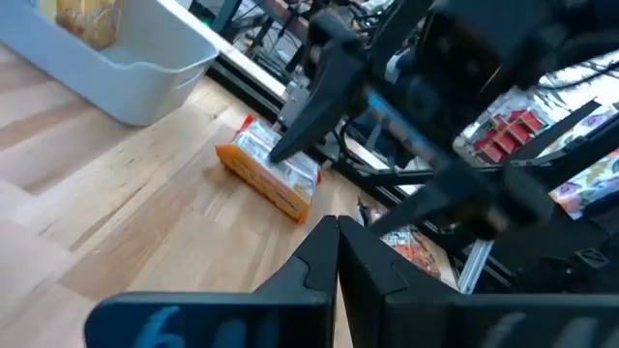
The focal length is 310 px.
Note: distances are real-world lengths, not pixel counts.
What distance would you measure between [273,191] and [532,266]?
2.089 ft

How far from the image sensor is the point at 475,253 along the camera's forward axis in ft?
1.871

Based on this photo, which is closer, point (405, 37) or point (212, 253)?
point (405, 37)

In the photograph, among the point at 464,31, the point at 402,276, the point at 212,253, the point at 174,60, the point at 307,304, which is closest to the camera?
the point at 307,304

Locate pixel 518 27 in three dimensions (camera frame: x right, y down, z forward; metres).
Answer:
(0.097, -0.070, 0.145)

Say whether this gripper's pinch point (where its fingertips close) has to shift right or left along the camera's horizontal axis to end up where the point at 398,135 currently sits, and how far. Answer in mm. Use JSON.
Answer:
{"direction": "right", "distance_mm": 46}

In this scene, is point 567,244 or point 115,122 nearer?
point 115,122

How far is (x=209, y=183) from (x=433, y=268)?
1.119 ft

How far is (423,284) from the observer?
0.202 feet

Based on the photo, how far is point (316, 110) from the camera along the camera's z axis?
190 mm

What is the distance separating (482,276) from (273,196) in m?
0.506

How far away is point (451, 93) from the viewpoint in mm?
187

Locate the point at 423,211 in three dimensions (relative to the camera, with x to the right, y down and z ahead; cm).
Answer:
(6.1, 1.9, 17.0)

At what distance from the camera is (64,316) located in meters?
0.191

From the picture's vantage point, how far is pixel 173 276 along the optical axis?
0.821 feet

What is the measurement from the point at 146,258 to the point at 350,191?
0.360 meters

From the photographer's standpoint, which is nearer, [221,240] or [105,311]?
[105,311]

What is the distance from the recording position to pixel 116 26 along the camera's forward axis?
0.381 metres

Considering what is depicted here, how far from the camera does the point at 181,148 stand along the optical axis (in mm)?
356

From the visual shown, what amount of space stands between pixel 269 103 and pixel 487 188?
1.414ft

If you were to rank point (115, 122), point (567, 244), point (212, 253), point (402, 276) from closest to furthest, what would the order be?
point (402, 276) → point (212, 253) → point (115, 122) → point (567, 244)

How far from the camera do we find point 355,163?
1.895 ft

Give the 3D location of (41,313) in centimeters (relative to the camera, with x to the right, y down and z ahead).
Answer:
(-16.1, 8.2, 18.5)

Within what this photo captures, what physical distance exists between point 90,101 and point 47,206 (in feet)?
0.416

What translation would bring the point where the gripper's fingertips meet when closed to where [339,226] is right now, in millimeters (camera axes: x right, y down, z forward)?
(-2, -4, -15)

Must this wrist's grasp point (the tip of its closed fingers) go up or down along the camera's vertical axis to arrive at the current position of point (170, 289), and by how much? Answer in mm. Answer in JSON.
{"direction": "down", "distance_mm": 69}

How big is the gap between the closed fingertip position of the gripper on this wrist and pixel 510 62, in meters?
0.117
